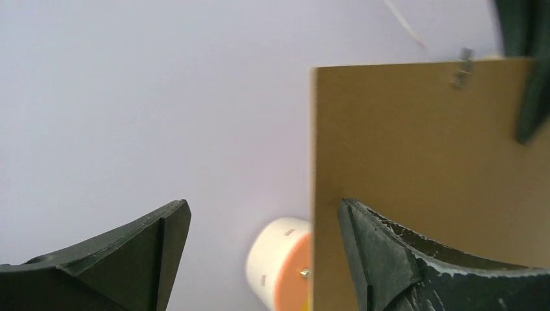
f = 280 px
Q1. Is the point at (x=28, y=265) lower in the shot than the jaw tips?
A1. Yes.

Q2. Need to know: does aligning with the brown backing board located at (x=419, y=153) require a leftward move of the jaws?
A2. No.

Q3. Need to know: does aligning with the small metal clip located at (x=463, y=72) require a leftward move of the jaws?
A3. No.

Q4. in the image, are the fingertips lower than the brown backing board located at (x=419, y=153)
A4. Yes.

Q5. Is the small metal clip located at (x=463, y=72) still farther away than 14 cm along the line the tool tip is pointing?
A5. No.

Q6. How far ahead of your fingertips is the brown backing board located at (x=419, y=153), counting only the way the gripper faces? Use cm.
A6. 3.2

